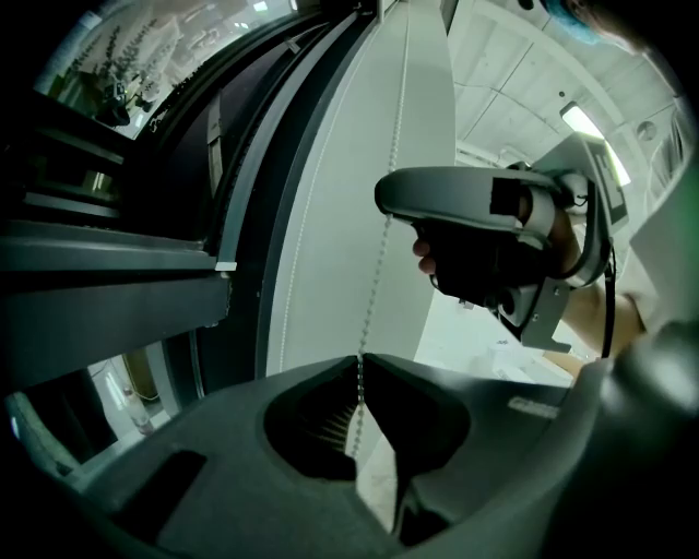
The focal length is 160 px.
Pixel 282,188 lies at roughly 18.6 centimetres from the camera.
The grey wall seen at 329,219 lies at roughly 22.0 centimetres from the camera.
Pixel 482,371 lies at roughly 153.4 centimetres from the camera.
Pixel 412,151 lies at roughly 20.4 centimetres from the camera.
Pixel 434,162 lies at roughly 20.3 centimetres from the camera.
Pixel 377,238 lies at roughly 21.7 centimetres from the camera.
